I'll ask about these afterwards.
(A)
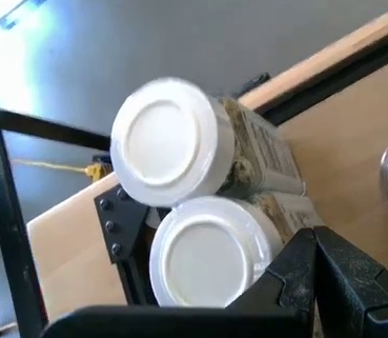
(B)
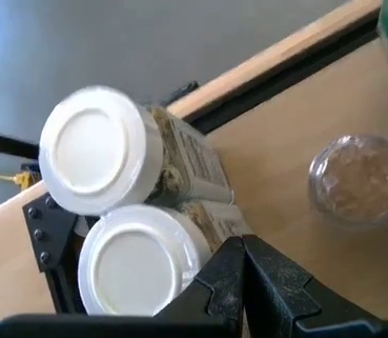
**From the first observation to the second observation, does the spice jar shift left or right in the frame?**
Left.

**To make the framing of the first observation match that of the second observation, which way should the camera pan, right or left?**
Right.

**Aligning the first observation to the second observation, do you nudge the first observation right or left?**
Left.

